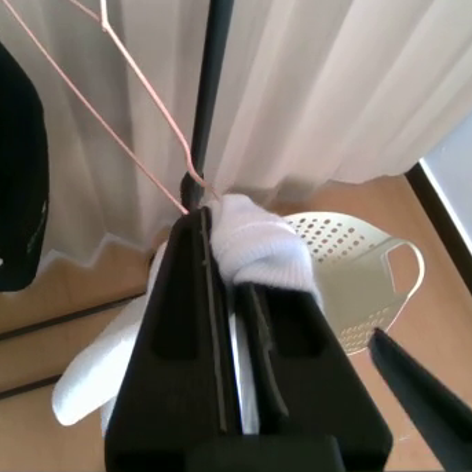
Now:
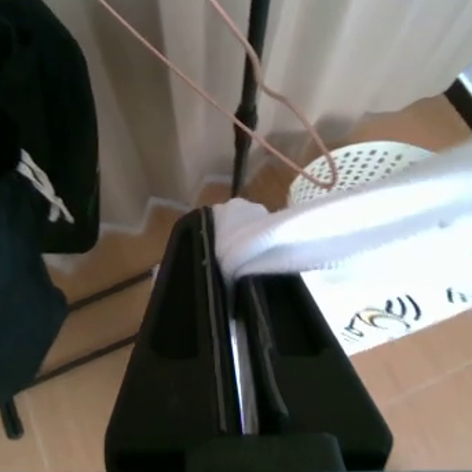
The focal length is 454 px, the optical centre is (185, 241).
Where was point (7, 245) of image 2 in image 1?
out of view
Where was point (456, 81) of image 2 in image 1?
[416, 165]
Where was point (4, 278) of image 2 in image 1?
out of view
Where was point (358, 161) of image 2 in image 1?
[313, 228]
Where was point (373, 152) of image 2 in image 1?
[327, 221]
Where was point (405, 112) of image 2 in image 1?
[365, 186]
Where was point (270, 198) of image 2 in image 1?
hidden
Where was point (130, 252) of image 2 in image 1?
[77, 285]
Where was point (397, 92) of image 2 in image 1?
[359, 166]
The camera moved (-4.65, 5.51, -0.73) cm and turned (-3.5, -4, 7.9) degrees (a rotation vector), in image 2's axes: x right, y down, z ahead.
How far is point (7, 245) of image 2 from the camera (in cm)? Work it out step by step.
Same point in image 1: out of view, so can't triangulate
Depth by eye ~ 48.2 cm
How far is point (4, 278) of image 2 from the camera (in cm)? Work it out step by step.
Same point in image 1: out of view, so can't triangulate
Depth by eye ~ 49.3 cm
